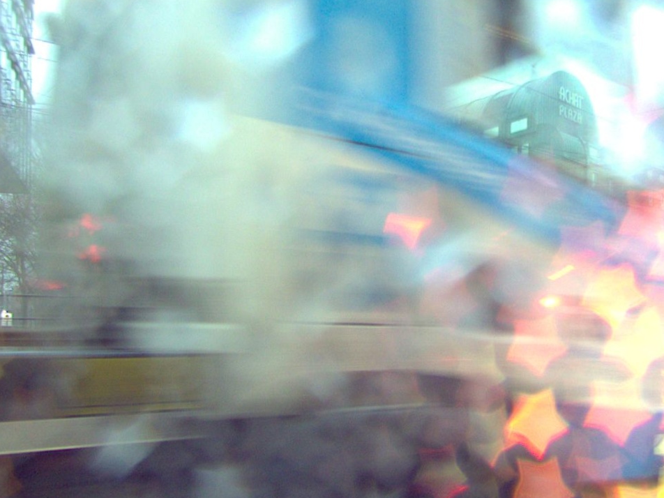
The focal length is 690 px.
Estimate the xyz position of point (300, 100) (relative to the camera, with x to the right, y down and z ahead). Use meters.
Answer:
(-0.07, -0.29, 1.43)

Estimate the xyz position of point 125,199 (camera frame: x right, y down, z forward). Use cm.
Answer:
(-54, -12, 177)

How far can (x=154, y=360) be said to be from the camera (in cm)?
183

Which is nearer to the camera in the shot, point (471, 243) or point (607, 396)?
point (471, 243)

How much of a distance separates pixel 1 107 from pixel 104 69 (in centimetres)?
146

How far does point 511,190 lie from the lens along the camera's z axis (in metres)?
1.96

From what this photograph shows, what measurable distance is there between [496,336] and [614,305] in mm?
626

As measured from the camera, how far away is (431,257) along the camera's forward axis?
169cm

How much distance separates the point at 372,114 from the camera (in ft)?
5.08

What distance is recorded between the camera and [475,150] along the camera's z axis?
1.85m

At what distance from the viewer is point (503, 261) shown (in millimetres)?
1929

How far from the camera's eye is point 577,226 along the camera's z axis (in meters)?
2.13

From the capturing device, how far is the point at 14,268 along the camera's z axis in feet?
8.30

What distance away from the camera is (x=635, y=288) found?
7.45 feet

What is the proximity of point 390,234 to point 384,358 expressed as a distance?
0.28 metres

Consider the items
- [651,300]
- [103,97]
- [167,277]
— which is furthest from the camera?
[651,300]

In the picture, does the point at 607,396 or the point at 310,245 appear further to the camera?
the point at 607,396

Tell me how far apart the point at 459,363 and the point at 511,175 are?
539 mm

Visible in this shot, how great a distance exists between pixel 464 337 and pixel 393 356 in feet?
0.78

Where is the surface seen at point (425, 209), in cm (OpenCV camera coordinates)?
(23, -9, 176)

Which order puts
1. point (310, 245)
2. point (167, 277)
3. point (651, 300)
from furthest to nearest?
1. point (651, 300)
2. point (167, 277)
3. point (310, 245)

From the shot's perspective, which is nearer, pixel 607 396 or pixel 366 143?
pixel 366 143

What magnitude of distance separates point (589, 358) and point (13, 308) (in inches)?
80.0
